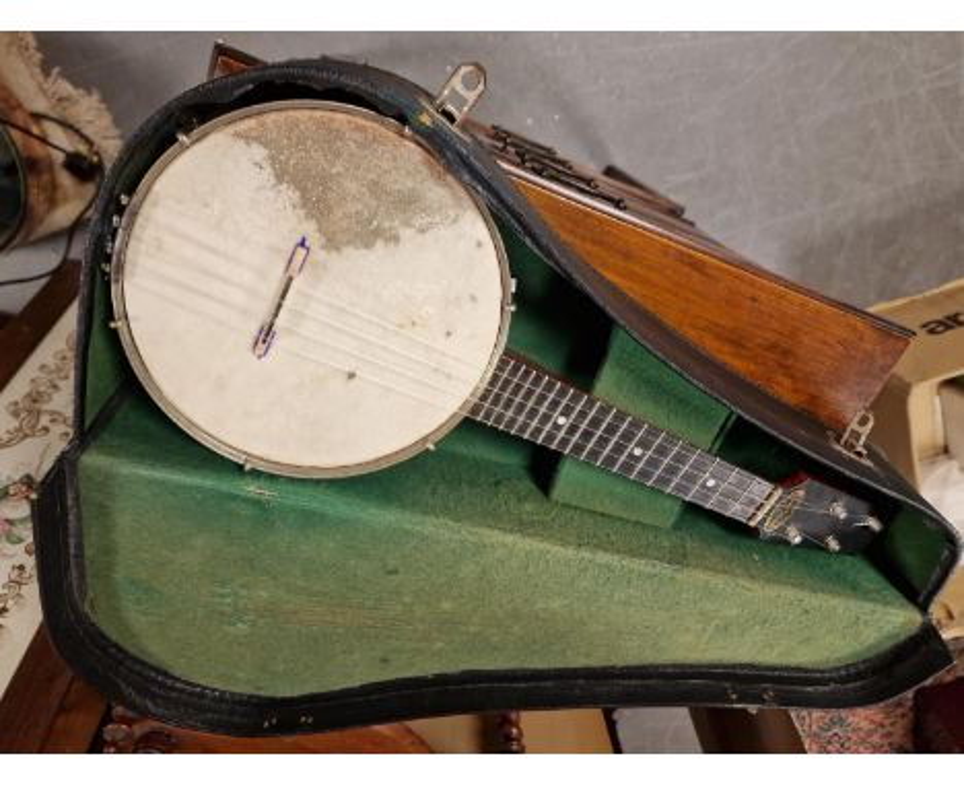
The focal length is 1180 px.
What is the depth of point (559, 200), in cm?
86.2
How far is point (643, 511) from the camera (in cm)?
87.0
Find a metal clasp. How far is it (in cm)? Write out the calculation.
Location: (462, 91)
Opposite edges: (445, 116), (478, 64)
Apparent size = sqrt((478 - 445)^2 + (116 - 64)^2) = 62 px
Real size: about 3.7 cm
Distance from the camera = focal length * real size / apparent size = 1180 * 3.7 / 62 = 70.4 cm
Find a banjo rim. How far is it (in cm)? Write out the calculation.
Location: (200, 429)
Opposite edges: (130, 198), (472, 400)
Apparent size = sqrt((472 - 130)^2 + (400 - 198)^2) = 397 px
Real size: about 24.6 cm
Distance from the camera = focal length * real size / apparent size = 1180 * 24.6 / 397 = 73.1 cm
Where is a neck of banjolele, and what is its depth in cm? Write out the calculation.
Location: (612, 439)
Opposite edges: (487, 386), (763, 503)
Apparent size = sqrt((763 - 487)^2 + (503 - 386)^2) = 300 px
Real size: about 20.9 cm
Distance from the camera = focal length * real size / apparent size = 1180 * 20.9 / 300 = 82.2 cm
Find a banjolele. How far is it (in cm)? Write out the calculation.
Location: (371, 322)
Opposite edges: (124, 198), (866, 544)
Apparent size = sqrt((866 - 124)^2 + (544 - 198)^2) = 819 px
Real size: about 52.5 cm
Distance from the camera = focal length * real size / apparent size = 1180 * 52.5 / 819 = 75.6 cm
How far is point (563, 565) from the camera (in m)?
0.83
